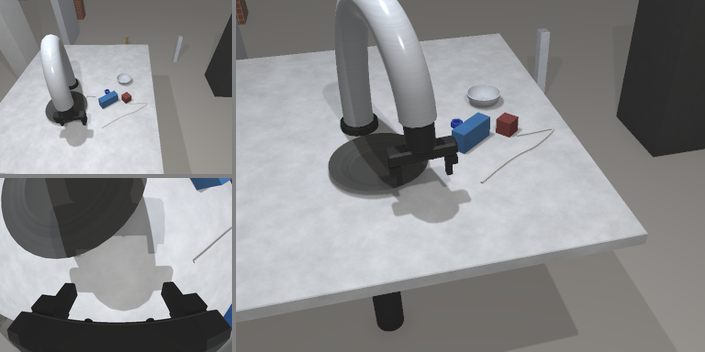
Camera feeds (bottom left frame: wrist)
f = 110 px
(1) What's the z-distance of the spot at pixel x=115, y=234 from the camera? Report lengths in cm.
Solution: 13.5 centimeters
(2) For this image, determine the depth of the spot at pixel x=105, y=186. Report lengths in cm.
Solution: 10.6 centimeters
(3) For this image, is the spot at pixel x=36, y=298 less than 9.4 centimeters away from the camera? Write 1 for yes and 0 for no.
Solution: 0
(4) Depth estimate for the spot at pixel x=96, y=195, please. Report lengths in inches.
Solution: 4.4 inches
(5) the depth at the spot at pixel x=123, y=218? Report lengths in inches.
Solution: 4.3 inches
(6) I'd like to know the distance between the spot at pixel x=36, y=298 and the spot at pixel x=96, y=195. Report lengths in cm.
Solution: 21.1 centimeters
